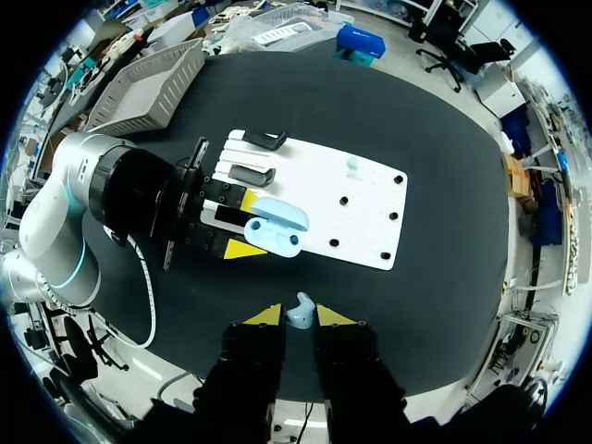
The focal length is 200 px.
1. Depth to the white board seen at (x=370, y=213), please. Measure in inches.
10.7 inches
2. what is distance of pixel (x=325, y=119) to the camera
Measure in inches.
11.4 inches
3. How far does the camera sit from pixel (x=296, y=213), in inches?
5.6 inches
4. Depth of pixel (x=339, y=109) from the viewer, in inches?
11.5 inches
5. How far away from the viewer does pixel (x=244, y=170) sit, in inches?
9.7 inches
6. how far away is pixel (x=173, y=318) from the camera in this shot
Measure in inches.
10.5 inches
